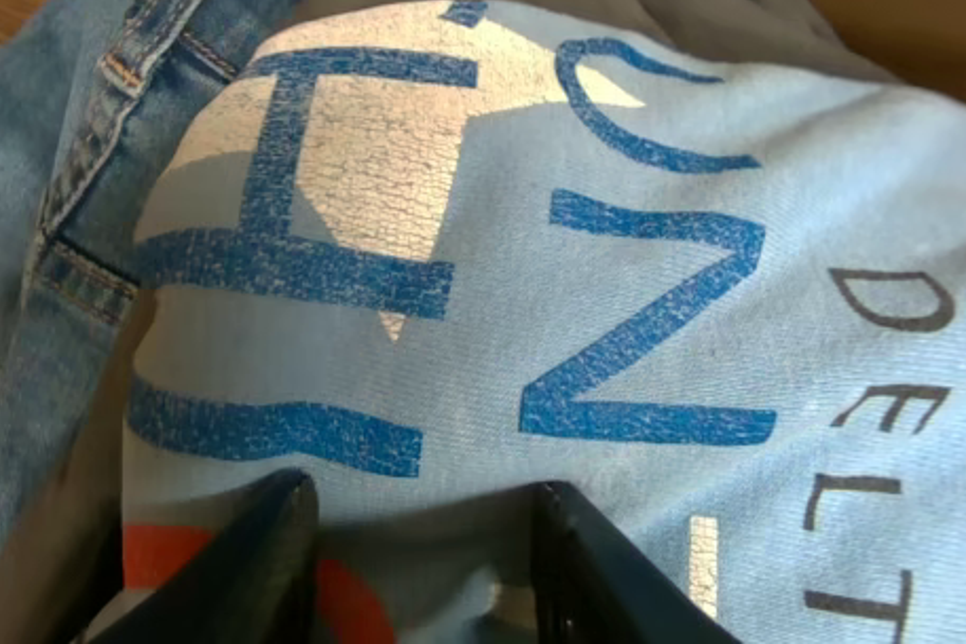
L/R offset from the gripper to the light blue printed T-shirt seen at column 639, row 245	Right: 1.3 inches.
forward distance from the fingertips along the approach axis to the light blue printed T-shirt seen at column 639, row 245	1.0 inches.
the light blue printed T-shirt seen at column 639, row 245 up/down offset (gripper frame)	Up: 1.1 inches.
